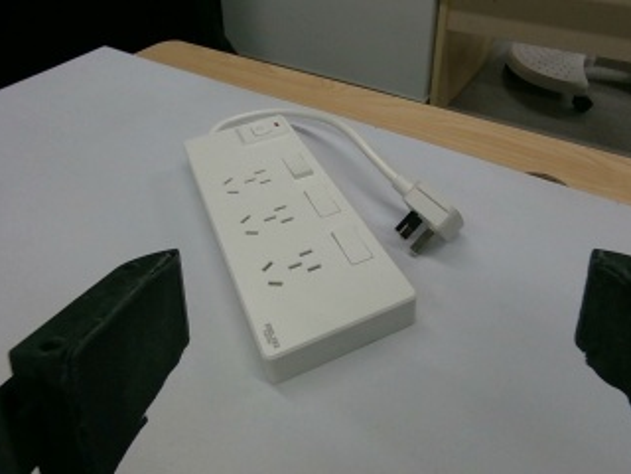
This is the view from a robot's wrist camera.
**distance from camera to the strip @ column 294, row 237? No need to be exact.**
About 26 cm from the camera.

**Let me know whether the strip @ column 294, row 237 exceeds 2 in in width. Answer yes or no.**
yes

